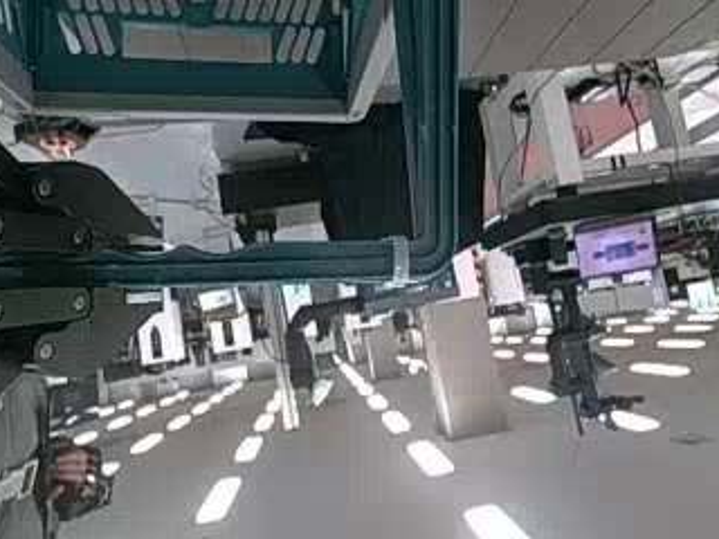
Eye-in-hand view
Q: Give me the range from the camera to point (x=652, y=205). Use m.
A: 1.76
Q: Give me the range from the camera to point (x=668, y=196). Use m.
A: 1.76
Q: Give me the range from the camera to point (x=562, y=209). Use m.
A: 1.75
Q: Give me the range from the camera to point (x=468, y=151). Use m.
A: 2.24
